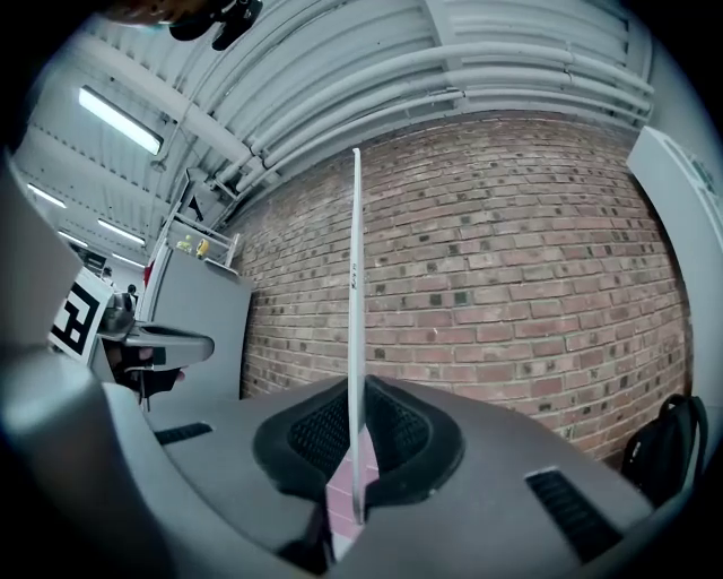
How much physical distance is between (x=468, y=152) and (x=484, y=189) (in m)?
0.289

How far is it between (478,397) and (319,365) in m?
0.591

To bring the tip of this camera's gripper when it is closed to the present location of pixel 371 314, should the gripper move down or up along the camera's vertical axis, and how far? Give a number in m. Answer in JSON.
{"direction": "down", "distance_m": 0.042}

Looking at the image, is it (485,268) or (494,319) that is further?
(485,268)

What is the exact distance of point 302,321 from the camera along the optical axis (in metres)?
0.775

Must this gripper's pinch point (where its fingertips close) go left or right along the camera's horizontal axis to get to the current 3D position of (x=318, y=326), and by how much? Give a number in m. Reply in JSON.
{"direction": "left", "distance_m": 0.193}

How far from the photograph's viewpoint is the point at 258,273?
1.092 metres

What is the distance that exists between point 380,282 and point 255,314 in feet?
2.715

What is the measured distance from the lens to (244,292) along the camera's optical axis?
2.922 ft

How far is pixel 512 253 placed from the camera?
0.467 metres

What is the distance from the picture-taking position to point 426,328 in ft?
1.753

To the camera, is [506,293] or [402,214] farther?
[402,214]

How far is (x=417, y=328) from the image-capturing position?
548 mm

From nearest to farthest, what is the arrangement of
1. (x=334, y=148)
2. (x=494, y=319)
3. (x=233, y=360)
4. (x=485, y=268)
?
(x=494, y=319) < (x=485, y=268) < (x=233, y=360) < (x=334, y=148)

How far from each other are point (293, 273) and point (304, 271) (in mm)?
91

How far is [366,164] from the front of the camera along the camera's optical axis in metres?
0.928

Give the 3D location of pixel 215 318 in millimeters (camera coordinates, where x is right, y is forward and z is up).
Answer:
(-767, 715, -149)

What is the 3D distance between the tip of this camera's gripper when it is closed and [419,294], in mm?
511

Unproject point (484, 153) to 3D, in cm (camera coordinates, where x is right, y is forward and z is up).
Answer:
(59.3, 60.3, 67.2)

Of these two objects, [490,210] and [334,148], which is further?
[334,148]

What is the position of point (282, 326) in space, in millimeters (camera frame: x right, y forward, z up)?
(-417, 826, -190)

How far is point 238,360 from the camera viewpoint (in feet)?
2.648

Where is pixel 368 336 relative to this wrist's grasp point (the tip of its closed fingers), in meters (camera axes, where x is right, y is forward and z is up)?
(0.026, 0.506, -0.119)

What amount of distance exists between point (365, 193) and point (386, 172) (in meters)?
0.177

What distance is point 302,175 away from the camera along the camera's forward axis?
4.173 feet

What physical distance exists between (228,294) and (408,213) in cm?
100.7

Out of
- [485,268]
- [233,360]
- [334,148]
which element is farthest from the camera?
[334,148]
